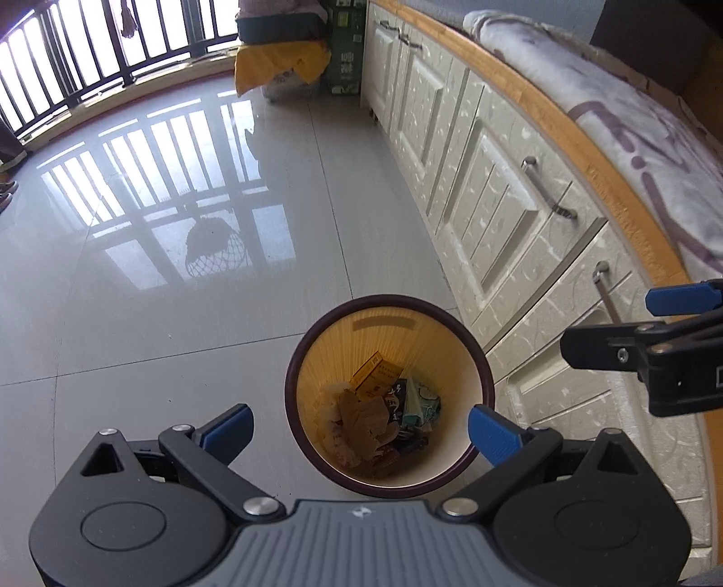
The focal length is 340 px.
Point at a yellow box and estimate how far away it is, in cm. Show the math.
Location: (377, 371)
Opposite edges: (358, 397), (390, 361)
Span in the image = √((390 - 358)² + (397 - 361)²) = 48 px
Physical span ≈ 7.8 cm
Distance = focal length · physical span / span in the image = 340 · 7.8 / 48 = 55.2 cm
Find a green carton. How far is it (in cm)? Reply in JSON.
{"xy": [345, 49], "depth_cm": 91.9}
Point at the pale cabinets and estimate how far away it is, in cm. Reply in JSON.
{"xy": [488, 180], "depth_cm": 46.2}
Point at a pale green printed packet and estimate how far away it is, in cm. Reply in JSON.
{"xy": [422, 402], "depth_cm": 51.2}
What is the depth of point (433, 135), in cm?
60.8
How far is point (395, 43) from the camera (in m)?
0.634
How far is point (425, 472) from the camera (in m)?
0.426
